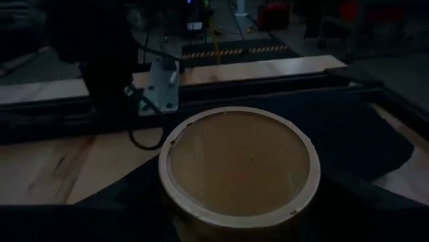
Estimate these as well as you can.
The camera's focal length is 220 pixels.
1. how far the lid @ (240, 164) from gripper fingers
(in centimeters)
Measured from the fingertips, the lid @ (240, 164) is 1.7 centimeters away.
